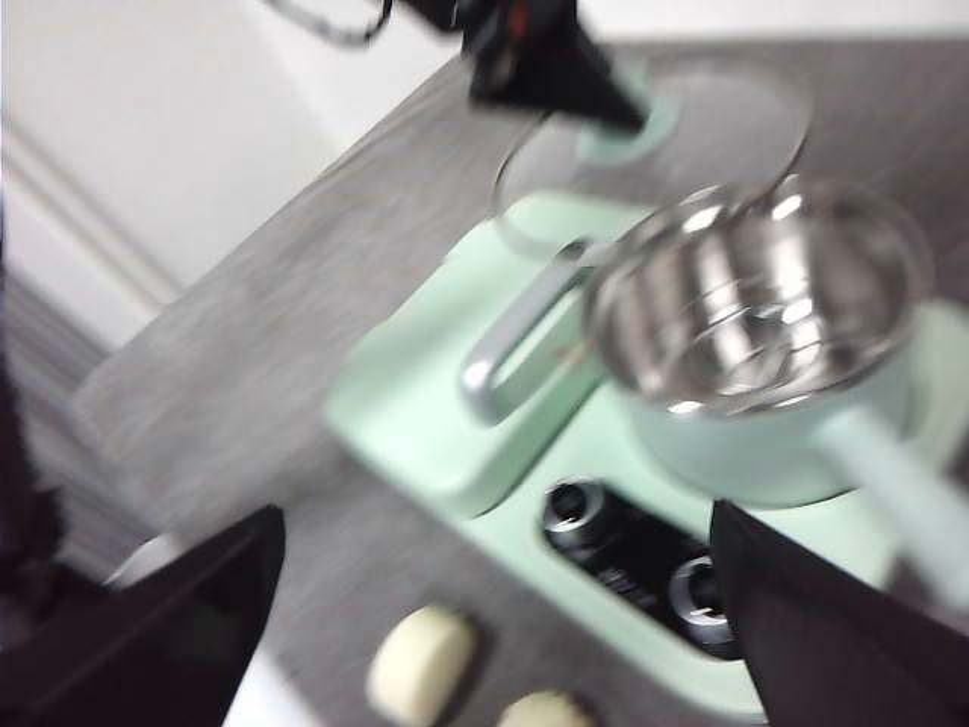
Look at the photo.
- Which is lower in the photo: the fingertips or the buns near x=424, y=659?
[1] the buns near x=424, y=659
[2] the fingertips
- [1] the buns near x=424, y=659
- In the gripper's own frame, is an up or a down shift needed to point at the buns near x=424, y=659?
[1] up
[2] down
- [2] down
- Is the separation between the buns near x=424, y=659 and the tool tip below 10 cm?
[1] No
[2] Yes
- [1] No
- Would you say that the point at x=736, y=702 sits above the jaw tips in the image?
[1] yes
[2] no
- [2] no
